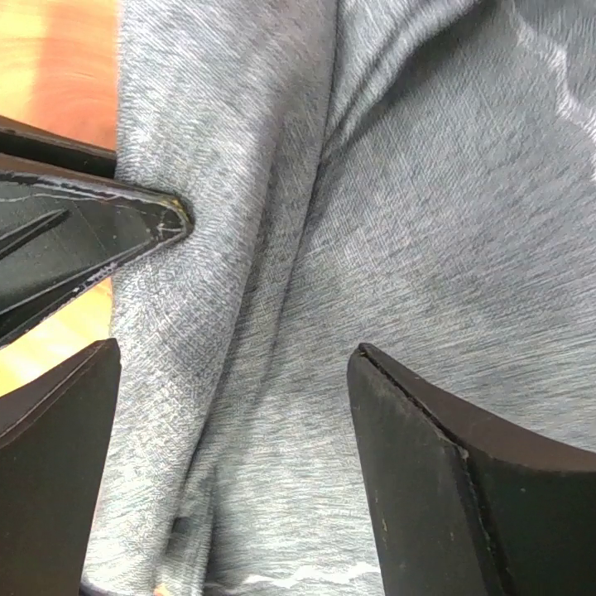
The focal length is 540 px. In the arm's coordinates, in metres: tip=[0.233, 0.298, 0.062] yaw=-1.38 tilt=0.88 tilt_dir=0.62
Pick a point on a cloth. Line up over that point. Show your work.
Cloth: at (465, 168)
Where the gripper would land: (293, 329)
Offset right in the picture ≈ 0.055 m
Offset up in the picture ≈ 0.054 m
Picture right, in the arm's axes = (cos(yaw), sin(yaw)) = (cos(-1.38), sin(-1.38)) = (0.190, -0.982)
Picture up, in the arm's axes = (-sin(yaw), cos(yaw)) = (0.982, 0.190)
Move = offset right × picture right + offset up × picture up = 0.055 × (0.190, -0.982) + 0.054 × (0.982, 0.190) = (0.063, -0.044) m
Target = tip + move = (0.233, 0.298) + (0.063, -0.044) = (0.296, 0.254) m
Length of the move = √(0.063² + (-0.044)²) = 0.077 m
Lined up before moving (within 0.02 m)? 0.077 ≥ 0.02, so no
